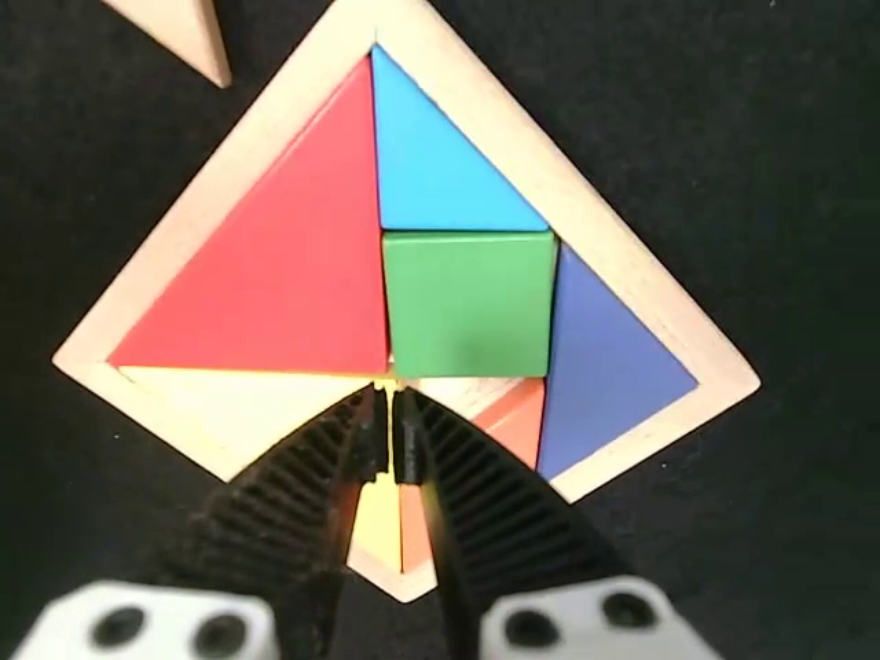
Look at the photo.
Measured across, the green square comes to 3.7 centimetres.
